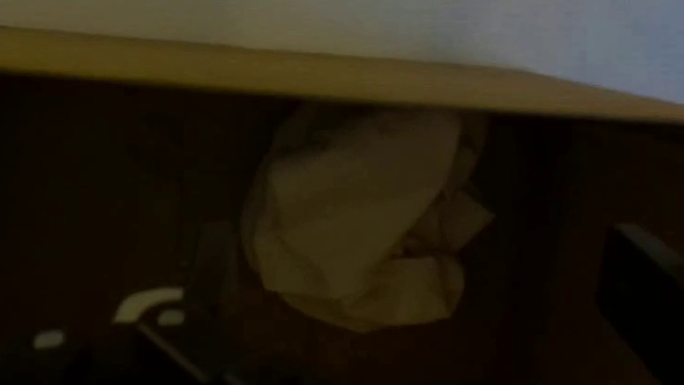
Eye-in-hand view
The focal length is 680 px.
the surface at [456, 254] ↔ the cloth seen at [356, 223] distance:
4.3 inches
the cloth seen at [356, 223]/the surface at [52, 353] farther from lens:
the cloth seen at [356, 223]
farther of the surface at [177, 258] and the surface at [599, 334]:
the surface at [177, 258]
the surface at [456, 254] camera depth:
22.4 inches
